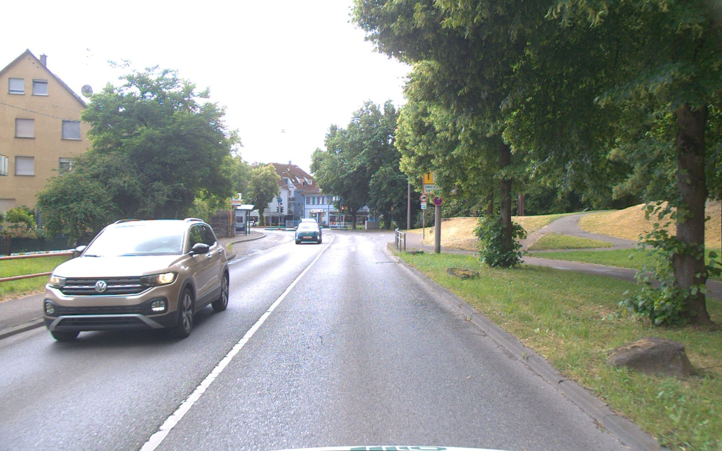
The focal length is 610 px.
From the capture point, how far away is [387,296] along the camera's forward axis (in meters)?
12.6

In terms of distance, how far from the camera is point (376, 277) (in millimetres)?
16844

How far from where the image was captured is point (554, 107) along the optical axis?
40.8ft

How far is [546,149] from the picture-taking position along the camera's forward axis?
11.4 meters

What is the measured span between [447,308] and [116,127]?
1787 cm

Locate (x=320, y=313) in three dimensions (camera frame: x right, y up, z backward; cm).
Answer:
(-78, -147, -1026)

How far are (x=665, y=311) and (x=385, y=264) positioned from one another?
1459cm

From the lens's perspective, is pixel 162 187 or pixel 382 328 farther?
pixel 162 187

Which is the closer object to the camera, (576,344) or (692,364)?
(692,364)

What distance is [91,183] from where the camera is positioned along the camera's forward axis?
70.2 feet

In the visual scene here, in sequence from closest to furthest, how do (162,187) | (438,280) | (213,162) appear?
(438,280)
(162,187)
(213,162)

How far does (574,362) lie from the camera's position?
5.89 m

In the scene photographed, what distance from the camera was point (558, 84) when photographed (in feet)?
39.7

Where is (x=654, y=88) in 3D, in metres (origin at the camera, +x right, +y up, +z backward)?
(2.84, 1.26, -6.00)

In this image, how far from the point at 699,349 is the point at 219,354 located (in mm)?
5334

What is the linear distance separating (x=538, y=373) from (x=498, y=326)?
2.19 metres

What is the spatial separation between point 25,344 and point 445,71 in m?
7.04

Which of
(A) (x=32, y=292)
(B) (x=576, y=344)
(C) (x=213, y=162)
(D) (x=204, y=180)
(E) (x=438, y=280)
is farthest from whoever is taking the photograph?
(C) (x=213, y=162)

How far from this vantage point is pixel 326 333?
27.3ft

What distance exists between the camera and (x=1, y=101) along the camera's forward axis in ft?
139

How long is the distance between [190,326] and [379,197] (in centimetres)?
7113

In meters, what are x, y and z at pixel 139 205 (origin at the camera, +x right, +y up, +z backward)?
(-8.52, 0.60, -22.74)

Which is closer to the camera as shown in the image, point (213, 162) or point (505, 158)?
point (505, 158)
